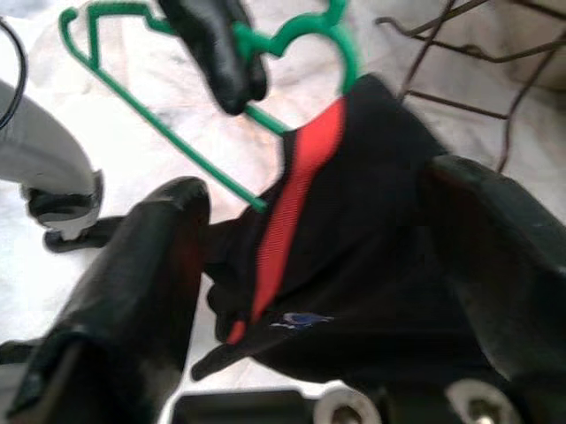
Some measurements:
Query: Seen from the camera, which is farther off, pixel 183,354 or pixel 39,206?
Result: pixel 39,206
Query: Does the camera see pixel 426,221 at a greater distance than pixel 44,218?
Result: no
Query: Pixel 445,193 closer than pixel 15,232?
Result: yes
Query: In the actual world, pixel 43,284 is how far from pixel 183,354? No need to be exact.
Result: 839 mm
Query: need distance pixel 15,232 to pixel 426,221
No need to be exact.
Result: 914 mm
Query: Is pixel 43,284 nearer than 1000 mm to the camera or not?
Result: yes
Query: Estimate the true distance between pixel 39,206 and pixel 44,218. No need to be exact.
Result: 32 mm
